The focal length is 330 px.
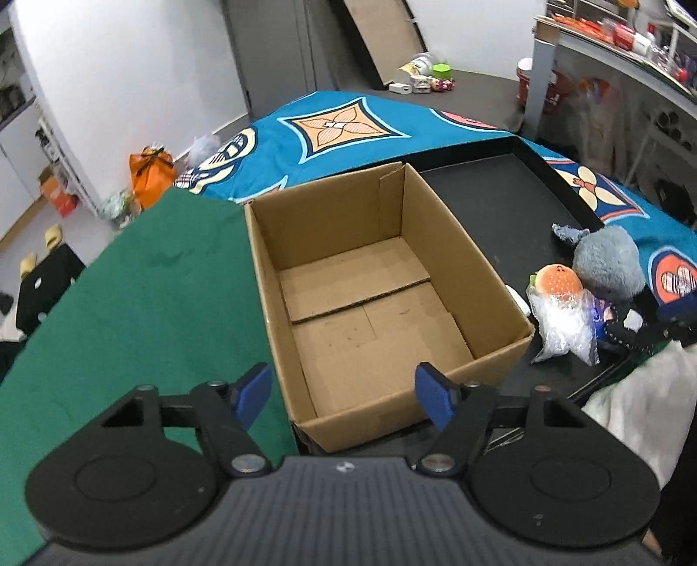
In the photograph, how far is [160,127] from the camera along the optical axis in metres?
1.135

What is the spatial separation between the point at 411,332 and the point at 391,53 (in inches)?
32.19

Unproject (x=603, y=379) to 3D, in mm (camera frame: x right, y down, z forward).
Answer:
(231, 79, 210)

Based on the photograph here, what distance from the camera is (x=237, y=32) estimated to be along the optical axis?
1124 mm

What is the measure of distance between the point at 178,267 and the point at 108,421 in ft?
1.151

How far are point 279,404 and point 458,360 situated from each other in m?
0.159

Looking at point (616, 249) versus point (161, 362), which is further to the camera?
point (161, 362)

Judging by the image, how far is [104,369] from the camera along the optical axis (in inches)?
11.80

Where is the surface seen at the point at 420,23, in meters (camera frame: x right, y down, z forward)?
(0.250, -0.861, 0.759)

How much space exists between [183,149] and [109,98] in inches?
18.57

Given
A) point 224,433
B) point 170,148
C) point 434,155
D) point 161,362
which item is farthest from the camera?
point 170,148

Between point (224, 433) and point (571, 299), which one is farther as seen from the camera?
point (571, 299)

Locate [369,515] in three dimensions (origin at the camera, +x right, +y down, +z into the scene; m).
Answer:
(0.004, 0.038, 0.045)

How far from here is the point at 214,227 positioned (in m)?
0.412

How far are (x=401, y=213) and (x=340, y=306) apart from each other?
113mm

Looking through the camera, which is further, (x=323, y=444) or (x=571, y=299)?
(x=571, y=299)

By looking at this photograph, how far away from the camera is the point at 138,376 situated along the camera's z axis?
0.293 m

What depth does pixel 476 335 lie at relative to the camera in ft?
0.812

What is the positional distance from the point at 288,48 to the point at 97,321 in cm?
132.3

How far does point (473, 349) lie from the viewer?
25.8 cm

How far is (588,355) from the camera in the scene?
8.79 inches

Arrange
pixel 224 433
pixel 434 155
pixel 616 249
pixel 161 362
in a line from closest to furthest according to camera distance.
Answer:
pixel 224 433 → pixel 616 249 → pixel 161 362 → pixel 434 155

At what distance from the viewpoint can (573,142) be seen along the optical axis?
714 millimetres
